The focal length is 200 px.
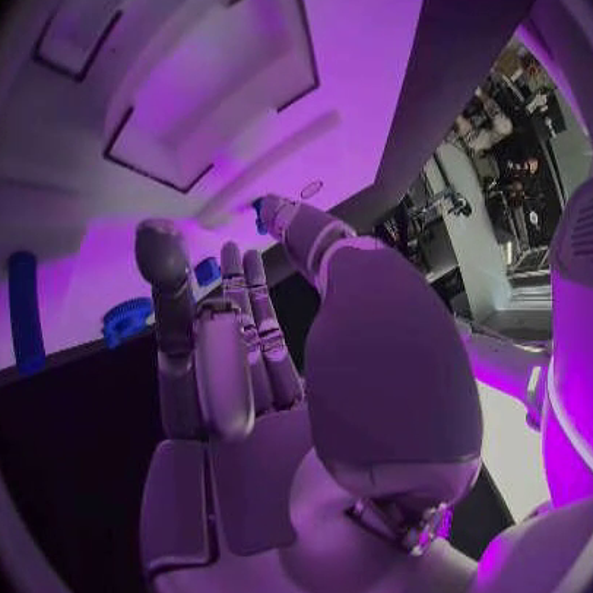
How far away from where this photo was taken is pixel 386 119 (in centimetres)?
12.0

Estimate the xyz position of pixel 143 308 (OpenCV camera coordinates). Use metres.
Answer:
(-0.172, 0.012, 0.185)

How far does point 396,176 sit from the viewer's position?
0.854 feet

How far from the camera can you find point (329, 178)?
0.17m

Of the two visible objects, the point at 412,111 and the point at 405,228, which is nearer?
the point at 412,111

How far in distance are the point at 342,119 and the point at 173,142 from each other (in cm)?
10.2

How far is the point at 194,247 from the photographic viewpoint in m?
0.16

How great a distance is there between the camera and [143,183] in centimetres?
7.5

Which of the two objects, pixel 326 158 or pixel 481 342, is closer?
pixel 326 158

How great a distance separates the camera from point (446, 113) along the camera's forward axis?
0.445ft

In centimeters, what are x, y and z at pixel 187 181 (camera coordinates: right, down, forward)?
(-4.6, -3.8, 7.1)

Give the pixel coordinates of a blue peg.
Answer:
(22, 308)

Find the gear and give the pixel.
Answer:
(127, 319)

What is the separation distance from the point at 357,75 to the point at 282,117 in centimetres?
4.5

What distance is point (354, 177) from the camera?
0.653 feet

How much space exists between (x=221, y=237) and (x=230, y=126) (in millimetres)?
114

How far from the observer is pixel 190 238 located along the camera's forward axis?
142 millimetres

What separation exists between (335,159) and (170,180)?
129 mm

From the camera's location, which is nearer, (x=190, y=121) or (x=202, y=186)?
(x=190, y=121)
